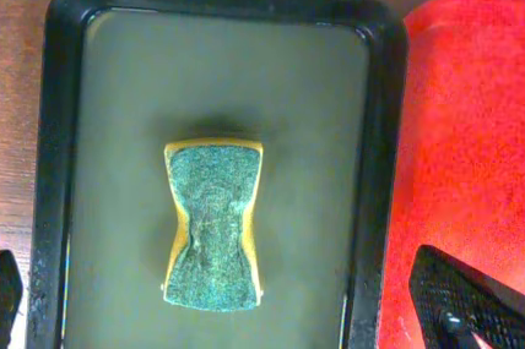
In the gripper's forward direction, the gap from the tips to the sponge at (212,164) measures 0.117 m.
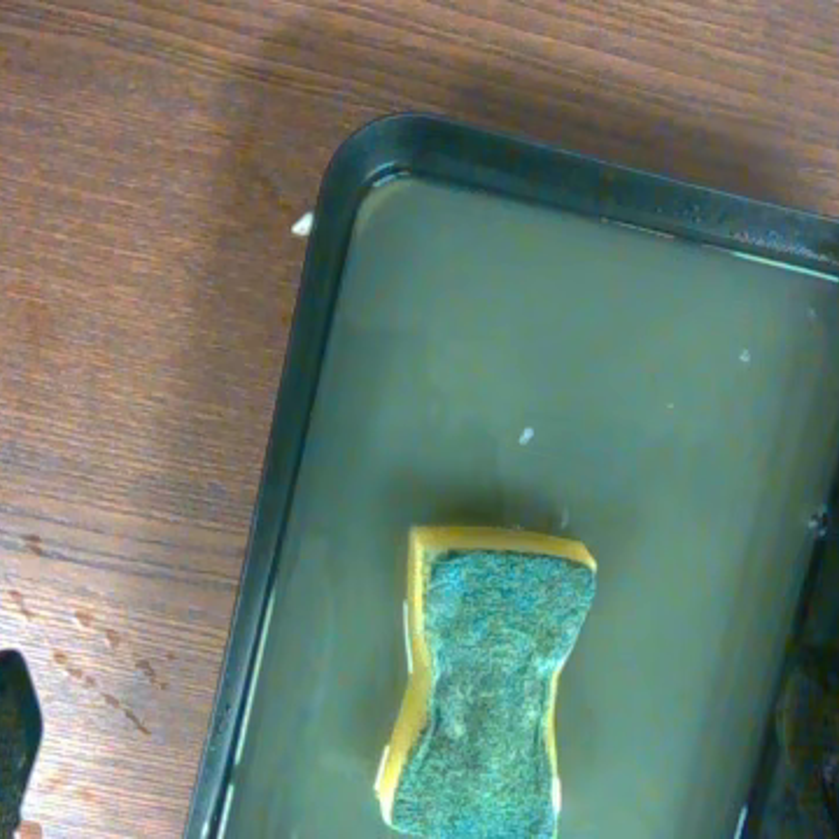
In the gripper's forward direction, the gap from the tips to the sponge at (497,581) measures 0.110 m.
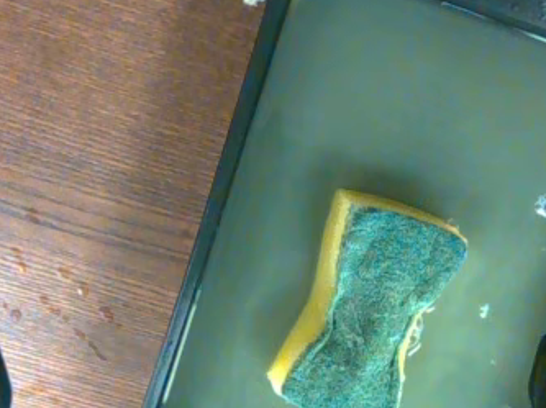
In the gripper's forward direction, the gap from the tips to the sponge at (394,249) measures 0.111 m.
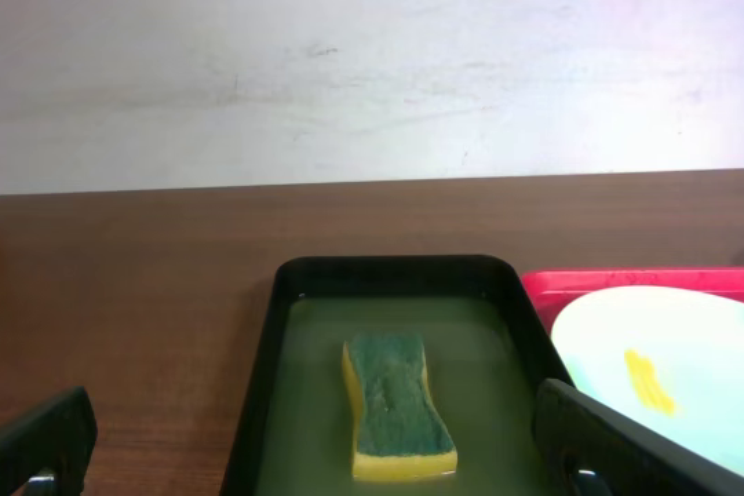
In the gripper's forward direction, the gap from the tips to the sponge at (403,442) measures 0.098 m.
